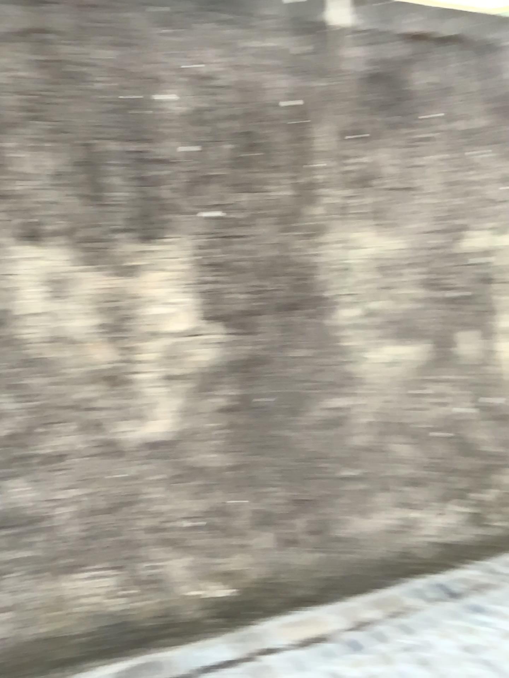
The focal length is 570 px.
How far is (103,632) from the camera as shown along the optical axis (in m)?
2.02

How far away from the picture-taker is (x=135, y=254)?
2080mm

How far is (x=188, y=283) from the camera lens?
2.16 m

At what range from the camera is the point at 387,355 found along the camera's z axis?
254 cm

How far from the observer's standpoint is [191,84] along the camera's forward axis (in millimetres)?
2166

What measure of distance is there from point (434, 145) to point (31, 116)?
1755mm

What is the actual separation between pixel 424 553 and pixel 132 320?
1.72m

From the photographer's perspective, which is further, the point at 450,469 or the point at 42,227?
the point at 450,469

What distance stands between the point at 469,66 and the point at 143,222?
180cm

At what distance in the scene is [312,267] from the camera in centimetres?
238

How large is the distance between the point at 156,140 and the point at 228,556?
161 centimetres

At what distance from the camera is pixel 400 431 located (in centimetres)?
257

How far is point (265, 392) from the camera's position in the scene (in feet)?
7.52

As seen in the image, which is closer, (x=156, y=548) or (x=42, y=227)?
(x=42, y=227)

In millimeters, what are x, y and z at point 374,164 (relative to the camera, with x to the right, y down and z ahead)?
(523, -765, 2516)

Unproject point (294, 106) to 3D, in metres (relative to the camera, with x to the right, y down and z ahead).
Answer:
(0.16, -0.96, 2.35)

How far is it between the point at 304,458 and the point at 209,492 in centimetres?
43

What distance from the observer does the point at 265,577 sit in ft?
7.50

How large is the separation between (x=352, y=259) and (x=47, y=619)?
180 centimetres

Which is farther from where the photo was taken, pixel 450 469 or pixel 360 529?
pixel 450 469

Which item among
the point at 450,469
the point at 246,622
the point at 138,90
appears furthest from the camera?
the point at 450,469

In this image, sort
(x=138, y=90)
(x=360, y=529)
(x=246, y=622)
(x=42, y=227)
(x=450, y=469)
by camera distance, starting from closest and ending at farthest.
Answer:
(x=42, y=227) < (x=138, y=90) < (x=246, y=622) < (x=360, y=529) < (x=450, y=469)

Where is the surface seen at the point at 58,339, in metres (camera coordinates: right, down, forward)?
(-0.68, 0.01, 1.97)
